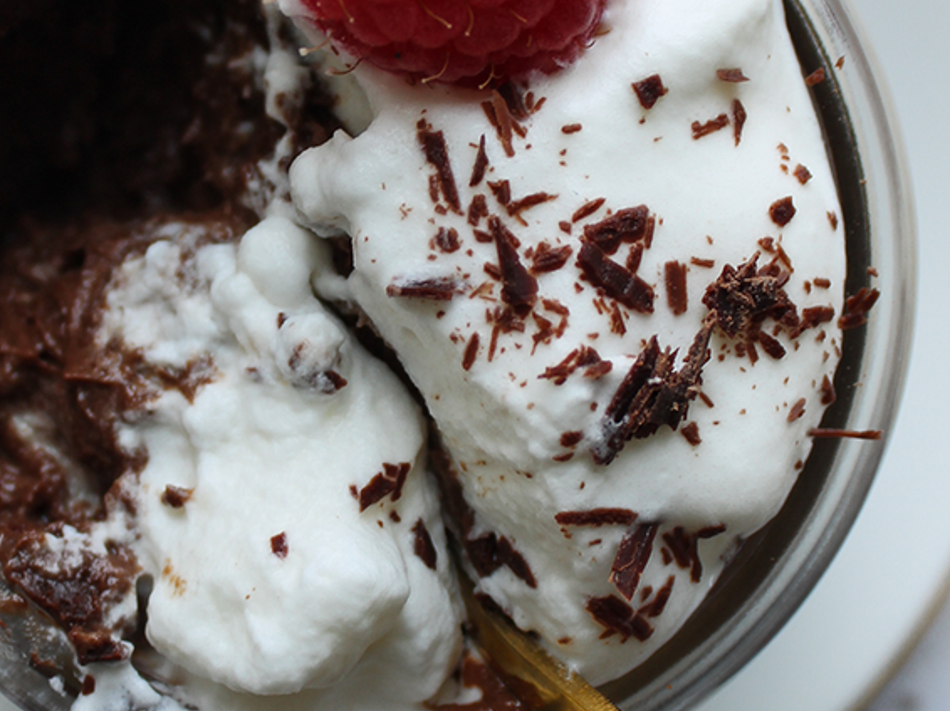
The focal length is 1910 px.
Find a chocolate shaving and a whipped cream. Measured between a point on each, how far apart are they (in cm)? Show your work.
Chocolate shaving: at (650, 396), depth ≈ 12.0 cm
Whipped cream: at (477, 341), depth ≈ 12.2 cm
Offset in the image plane ≈ 1.1 cm
Depth offset = 12.2 - 12.0 = 0.2 cm
Distance = sqrt(offset in the image plane^2 + depth offset^2) = sqrt(1.1^2 + 0.2^2) = 1.1 cm
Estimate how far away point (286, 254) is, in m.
0.131
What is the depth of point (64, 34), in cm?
14.2
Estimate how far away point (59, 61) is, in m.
0.144
